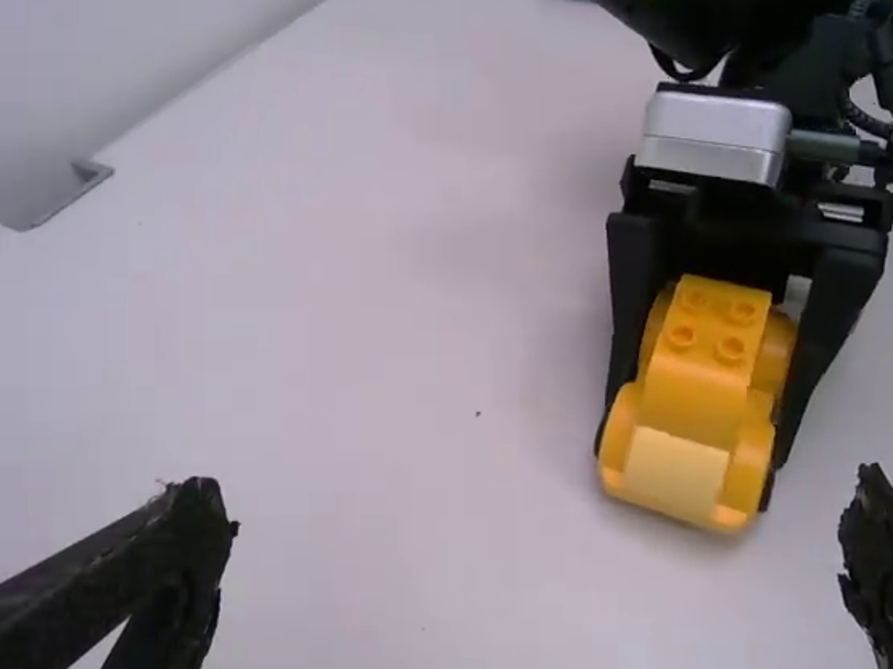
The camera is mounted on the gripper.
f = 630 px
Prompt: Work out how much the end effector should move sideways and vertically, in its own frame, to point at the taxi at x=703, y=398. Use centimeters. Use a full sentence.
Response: The gripper should go 5.6 centimeters to the right and 4.9 centimeters down.

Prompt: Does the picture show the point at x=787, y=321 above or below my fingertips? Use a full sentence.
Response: In the picture, the point at x=787, y=321 is above the fingertips.

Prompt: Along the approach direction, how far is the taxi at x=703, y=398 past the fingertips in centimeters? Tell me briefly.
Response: Something like 9.7 centimeters.

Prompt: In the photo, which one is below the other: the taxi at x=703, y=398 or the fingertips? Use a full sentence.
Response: In the photo, the fingertips are below the taxi at x=703, y=398.

